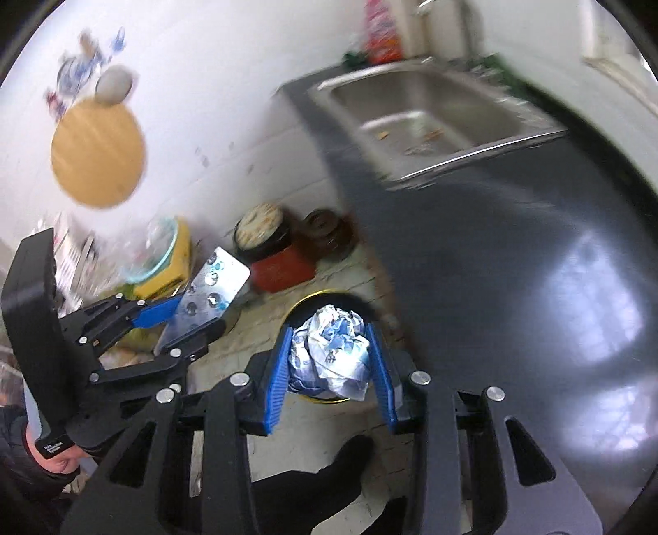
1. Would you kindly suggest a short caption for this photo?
Gripper with crumpled wrapper in a kitchen
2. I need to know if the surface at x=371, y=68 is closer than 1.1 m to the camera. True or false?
True
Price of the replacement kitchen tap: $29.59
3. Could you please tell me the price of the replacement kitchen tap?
$29.59
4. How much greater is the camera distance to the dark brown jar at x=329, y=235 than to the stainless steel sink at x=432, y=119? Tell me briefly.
Close to 0.452 m.
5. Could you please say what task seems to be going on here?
A crumpled, shiny wrapper seems to be getting picked up or dropped into a round bin with a gripper.
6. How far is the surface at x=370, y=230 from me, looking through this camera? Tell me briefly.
Around 0.276 m.
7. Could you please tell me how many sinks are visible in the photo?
There is one sink.
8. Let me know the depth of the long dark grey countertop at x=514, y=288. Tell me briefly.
Roughly 0.196 m.
